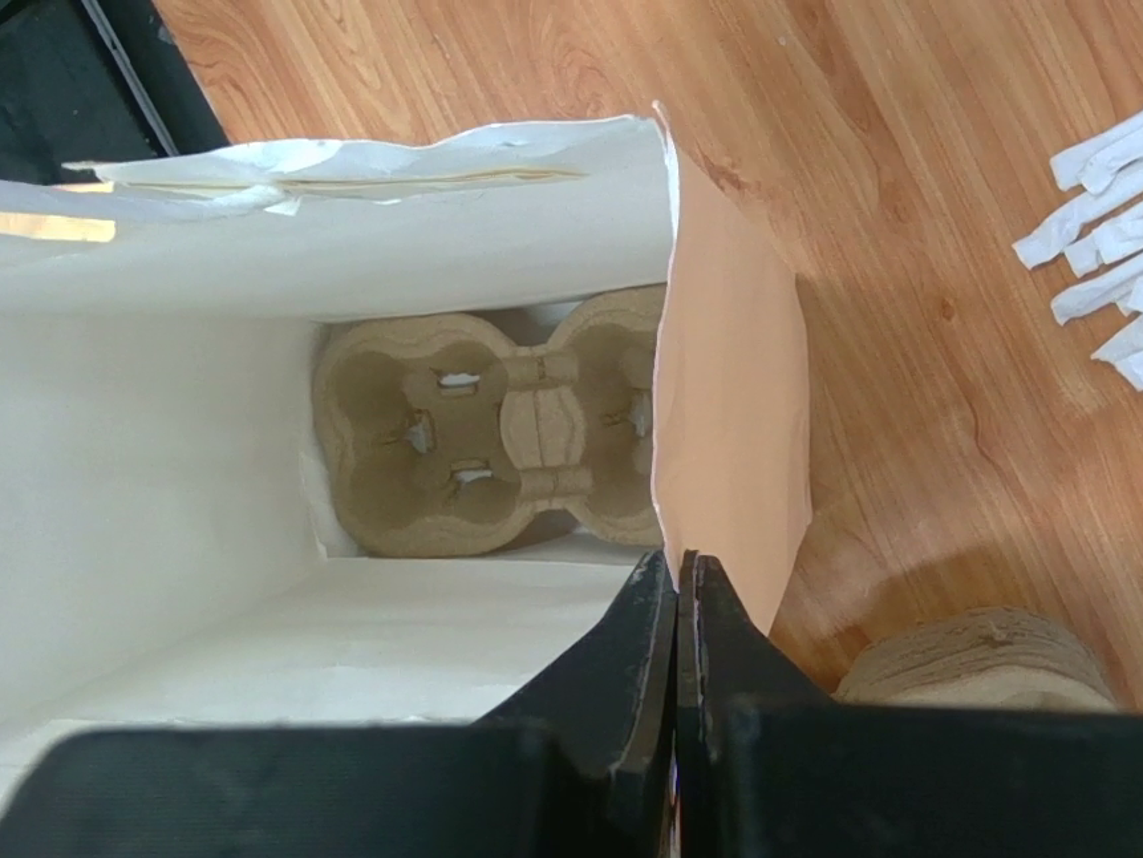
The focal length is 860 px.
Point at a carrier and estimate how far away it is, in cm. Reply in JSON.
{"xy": [487, 428], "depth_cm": 39.5}
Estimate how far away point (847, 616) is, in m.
0.399
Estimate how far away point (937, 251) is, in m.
0.364
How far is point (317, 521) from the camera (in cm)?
40.5
